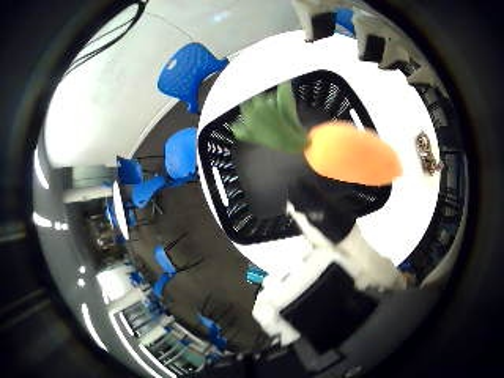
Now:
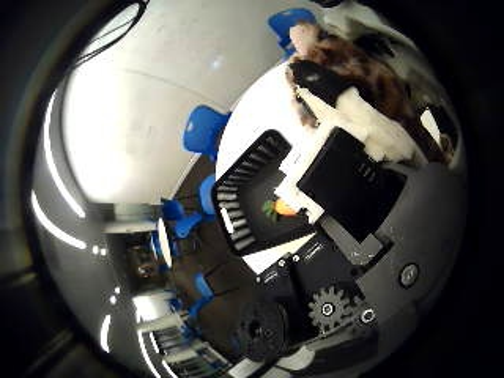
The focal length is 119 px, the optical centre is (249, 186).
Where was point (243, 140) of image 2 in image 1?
[254, 82]
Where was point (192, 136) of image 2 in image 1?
[173, 76]
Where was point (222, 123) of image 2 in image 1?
[215, 69]
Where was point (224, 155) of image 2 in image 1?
[218, 96]
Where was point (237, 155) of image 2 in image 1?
[240, 97]
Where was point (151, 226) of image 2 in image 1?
[107, 191]
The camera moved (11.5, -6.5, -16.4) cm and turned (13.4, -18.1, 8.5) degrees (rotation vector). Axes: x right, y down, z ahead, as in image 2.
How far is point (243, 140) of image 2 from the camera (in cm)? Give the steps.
Match in image 1: (254, 82)
Lens distortion: too large to triangulate
Depth ≈ 56.0 cm
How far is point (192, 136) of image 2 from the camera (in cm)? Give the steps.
Match in image 1: (173, 76)
Lens distortion: too large to triangulate
Depth ≈ 95.7 cm
